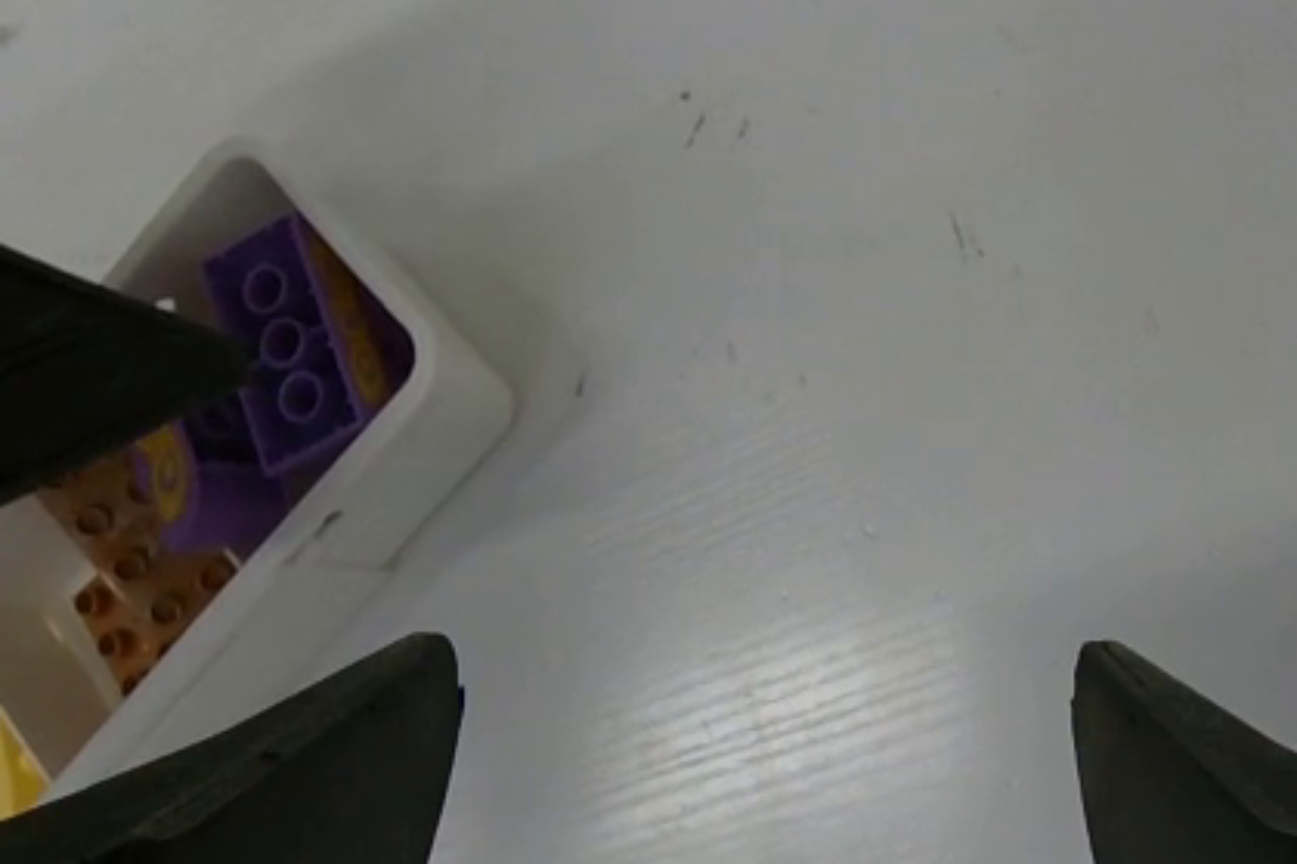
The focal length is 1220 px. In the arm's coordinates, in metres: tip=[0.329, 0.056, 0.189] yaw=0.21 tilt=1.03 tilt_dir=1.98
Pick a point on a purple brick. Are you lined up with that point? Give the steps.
Purple brick: at (329, 348)
Where the gripper would land if lowered straight down: (997, 665)
Error right in the picture ≈ -0.162 m
Error up in the picture ≈ 0.080 m
Picture right, in the arm's axes = (cos(yaw), sin(yaw)) = (cos(0.21), sin(0.21)) = (0.978, 0.208)
Picture up, in the arm's axes = (-sin(yaw), cos(yaw)) = (-0.208, 0.978)
Move = error right * picture right + error up * picture up = -0.162 * (0.978, 0.208) + 0.080 * (-0.208, 0.978) = (-0.175, 0.045) m
New position = tip + move = (0.329, 0.056) + (-0.175, 0.045) = (0.154, 0.101) m
Length of the move = sqrt((-0.175)^2 + 0.045^2) = 0.181 m
Lined up (within 0.02 m)? 0.181 >= 0.02, so no
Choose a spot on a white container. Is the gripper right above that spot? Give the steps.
White container: at (7, 583)
Where the gripper would land if lowered straight down: (997, 665)
Error right in the picture ≈ -0.296 m
Error up in the picture ≈ 0.022 m
Picture right, in the arm's axes = (cos(yaw), sin(yaw)) = (cos(0.21), sin(0.21)) = (0.978, 0.208)
Picture up, in the arm's axes = (-sin(yaw), cos(yaw)) = (-0.208, 0.978)
Move = error right * picture right + error up * picture up = -0.296 * (0.978, 0.208) + 0.022 * (-0.208, 0.978) = (-0.294, -0.040) m
New position = tip + move = (0.329, 0.056) + (-0.294, -0.040) = (0.035, 0.016) m
Length of the move = sqrt((-0.294)^2 + (-0.040)^2) = 0.297 m
Lined up (within 0.02 m)? 0.297 >= 0.02, so no
